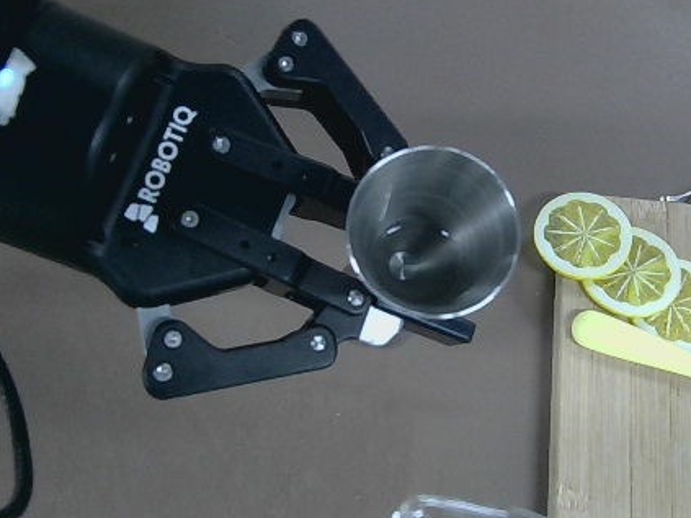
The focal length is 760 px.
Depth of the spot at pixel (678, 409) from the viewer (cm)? 41.1 cm
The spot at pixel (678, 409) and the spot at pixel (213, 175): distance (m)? 0.310 m
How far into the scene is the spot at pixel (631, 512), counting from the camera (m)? 0.393 m
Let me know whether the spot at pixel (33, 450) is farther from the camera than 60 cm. nope
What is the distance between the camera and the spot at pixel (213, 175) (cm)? 23.1 cm
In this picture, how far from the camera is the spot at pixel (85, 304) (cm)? 46.8 cm
